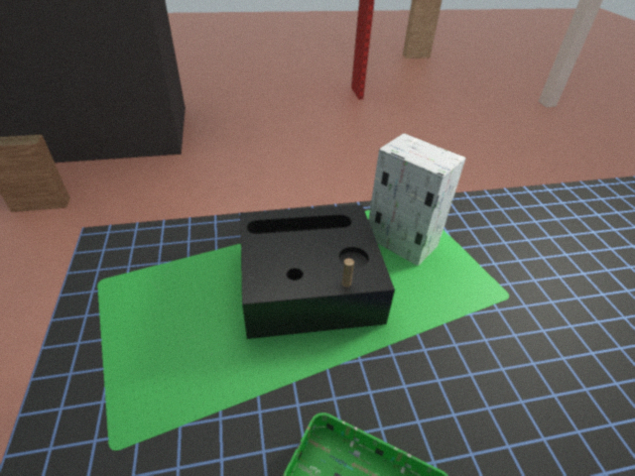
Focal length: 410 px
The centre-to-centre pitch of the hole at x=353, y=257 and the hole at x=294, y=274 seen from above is 7.5cm.
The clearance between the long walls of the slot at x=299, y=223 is 2.8cm.
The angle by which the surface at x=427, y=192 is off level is 90°.
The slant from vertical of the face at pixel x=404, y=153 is 89°.
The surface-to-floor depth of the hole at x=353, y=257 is 0.9cm.
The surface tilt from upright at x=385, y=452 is 1°.
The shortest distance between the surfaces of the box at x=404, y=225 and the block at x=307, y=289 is 1.2cm.
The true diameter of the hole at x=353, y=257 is 3.6cm.
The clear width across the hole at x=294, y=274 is 2.0cm.
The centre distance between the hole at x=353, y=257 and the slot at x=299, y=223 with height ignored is 8.8cm.
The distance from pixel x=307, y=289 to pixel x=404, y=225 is 17.8cm.
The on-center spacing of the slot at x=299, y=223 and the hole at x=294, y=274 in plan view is 8.9cm.
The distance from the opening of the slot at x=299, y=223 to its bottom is 2.1cm.
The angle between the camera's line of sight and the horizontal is 42°.
